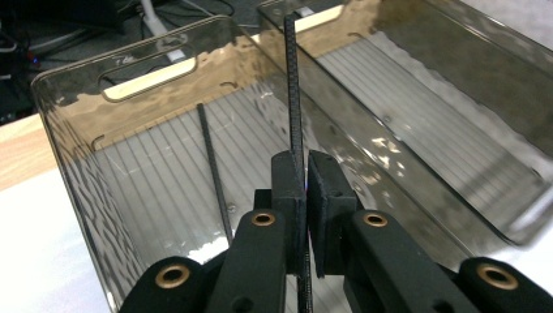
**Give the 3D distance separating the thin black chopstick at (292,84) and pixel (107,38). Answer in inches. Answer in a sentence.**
Measured in 3D, the distance from the thin black chopstick at (292,84) to pixel (107,38) is 59.6 inches.

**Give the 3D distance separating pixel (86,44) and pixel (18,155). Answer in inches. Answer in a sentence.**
Measured in 3D, the distance from pixel (86,44) to pixel (18,155) is 52.6 inches.

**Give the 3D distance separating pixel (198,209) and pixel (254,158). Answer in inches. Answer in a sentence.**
Measured in 3D, the distance from pixel (198,209) to pixel (254,158) is 2.6 inches.

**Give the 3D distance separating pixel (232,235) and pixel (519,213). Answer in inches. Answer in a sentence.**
Measured in 3D, the distance from pixel (232,235) to pixel (519,213) is 9.4 inches.

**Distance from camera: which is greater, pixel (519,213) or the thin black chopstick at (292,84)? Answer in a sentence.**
Between the thin black chopstick at (292,84) and pixel (519,213), the one that lies farther from the camera is pixel (519,213).

